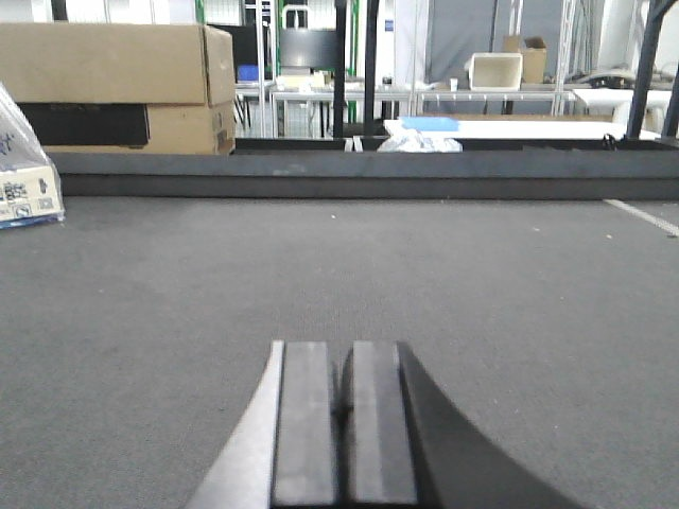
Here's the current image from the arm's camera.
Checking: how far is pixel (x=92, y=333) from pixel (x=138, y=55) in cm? 56 cm
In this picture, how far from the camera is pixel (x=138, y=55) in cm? 86 cm
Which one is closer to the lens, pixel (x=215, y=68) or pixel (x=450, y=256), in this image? Pixel (x=450, y=256)
